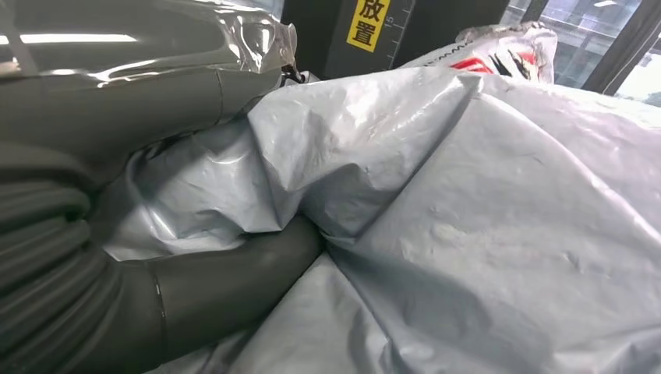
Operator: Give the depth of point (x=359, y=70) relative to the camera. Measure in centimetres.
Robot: 25.4 cm
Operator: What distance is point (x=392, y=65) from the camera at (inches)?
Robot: 9.5 in
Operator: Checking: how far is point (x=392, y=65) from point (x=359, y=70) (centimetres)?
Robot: 2.5 cm
